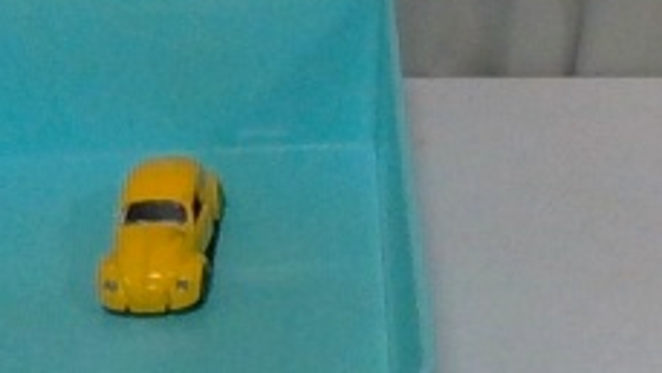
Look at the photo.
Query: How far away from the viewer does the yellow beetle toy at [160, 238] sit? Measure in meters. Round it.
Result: 0.50 m
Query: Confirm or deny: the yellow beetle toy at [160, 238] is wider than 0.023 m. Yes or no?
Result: Yes
